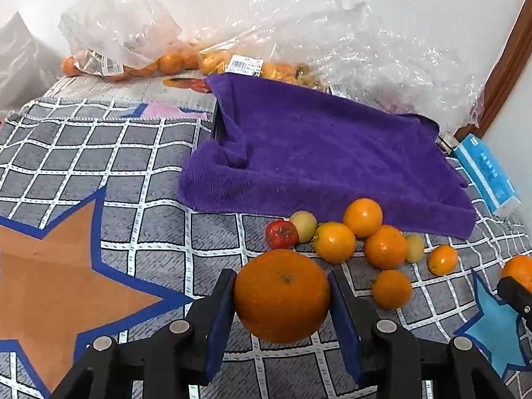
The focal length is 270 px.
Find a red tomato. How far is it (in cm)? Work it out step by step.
Pixel: (280, 233)
Endpoints: (265, 235), (297, 233)
Size in pixels = sqrt((297 - 265)^2 + (235 - 233)^2) = 32 px
Actual size ≈ 2.4 cm
Depth = focal length * actual size / size in pixels = 270 * 2.4 / 32 = 20.2 cm
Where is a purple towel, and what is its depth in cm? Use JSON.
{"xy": [297, 147], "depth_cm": 29.6}
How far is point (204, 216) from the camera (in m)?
0.204
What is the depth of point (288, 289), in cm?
9.5
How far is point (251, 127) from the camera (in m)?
0.299
